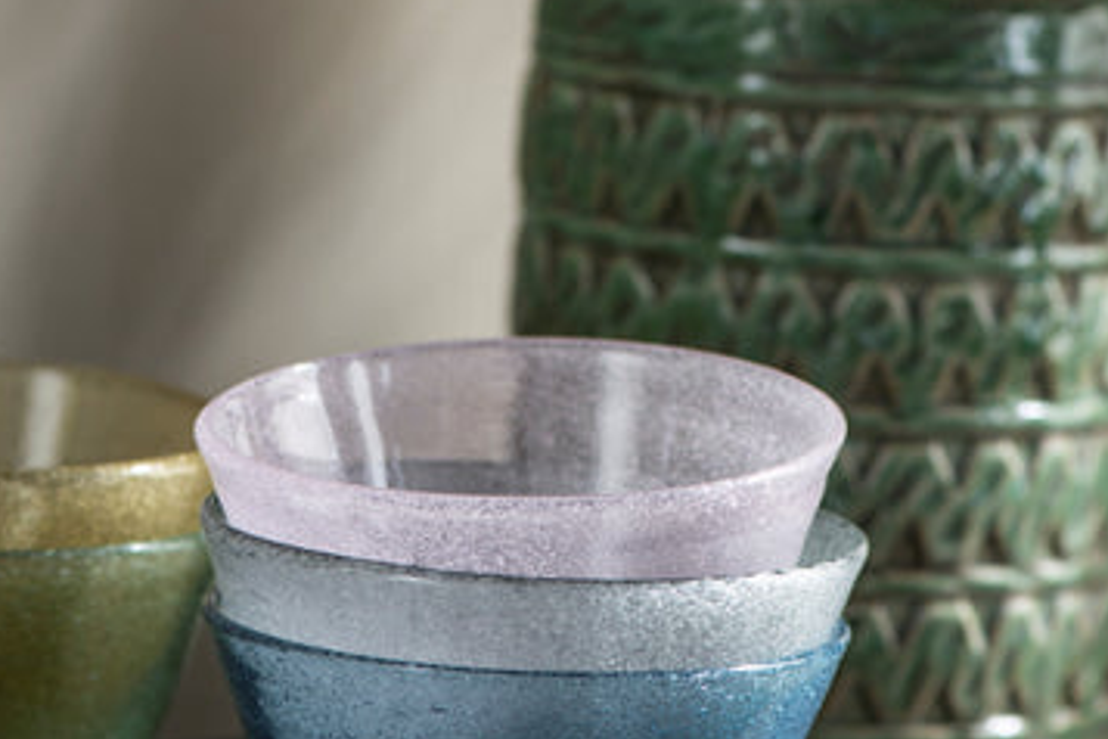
Input: Looking at this photo, what's the depth of the frosted white glass bowl seen at column 532, row 607?
Options: 20.2 centimetres | 41.2 centimetres | 9.9 centimetres | 84.3 centimetres
Output: 84.3 centimetres
Input: Where along the depth axis is the surface at column 945, row 23, counting from the camera?
Options: 98.5 centimetres | 147.7 centimetres | 65.6 centimetres
Output: 98.5 centimetres
Input: what depth is the pink glass bowl seen at column 526, row 457 at
Options: 94.5 centimetres | 205.4 centimetres | 43.4 centimetres
Output: 94.5 centimetres
Input: what depth is the surface at column 991, row 492 at
Options: 100.9 centimetres | 259.7 centimetres | 161.9 centimetres
Output: 100.9 centimetres
Input: Using depth, how far is the pink glass bowl seen at column 526, row 457 from the frosted white glass bowl seen at column 532, row 607?
Options: 10.5 centimetres | 20.8 centimetres | 41.3 centimetres | 5.3 centimetres
Output: 10.5 centimetres
Input: Quick sanity check: the surface at column 451, row 430 more than 40 centimetres out from the camera?
Options: Yes | No
Output: Yes
